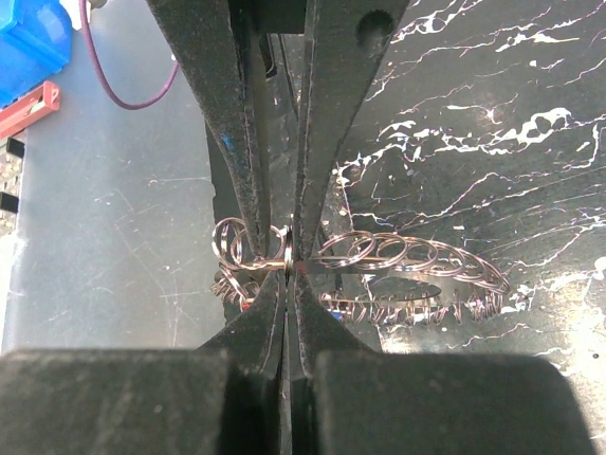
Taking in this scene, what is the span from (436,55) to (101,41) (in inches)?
22.78

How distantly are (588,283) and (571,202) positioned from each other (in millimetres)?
63

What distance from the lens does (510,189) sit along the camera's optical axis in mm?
348

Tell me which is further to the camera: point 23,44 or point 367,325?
point 23,44

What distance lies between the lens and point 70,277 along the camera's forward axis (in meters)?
0.555

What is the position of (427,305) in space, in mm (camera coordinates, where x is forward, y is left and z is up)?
(346, -103, -64)

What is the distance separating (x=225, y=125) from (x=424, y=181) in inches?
12.07

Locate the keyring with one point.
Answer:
(407, 253)

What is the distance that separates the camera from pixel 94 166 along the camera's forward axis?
0.604 meters

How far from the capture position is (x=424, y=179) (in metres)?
0.382

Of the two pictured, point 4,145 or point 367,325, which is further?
point 4,145

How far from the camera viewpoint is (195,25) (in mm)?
86

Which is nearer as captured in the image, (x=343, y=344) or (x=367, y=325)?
(x=343, y=344)

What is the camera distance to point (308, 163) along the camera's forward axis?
4.43 inches

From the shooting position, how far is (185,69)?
0.308ft

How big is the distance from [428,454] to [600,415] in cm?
33.7

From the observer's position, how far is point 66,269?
0.565 m

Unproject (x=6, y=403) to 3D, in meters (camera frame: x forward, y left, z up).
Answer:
(0.030, 0.022, -0.013)
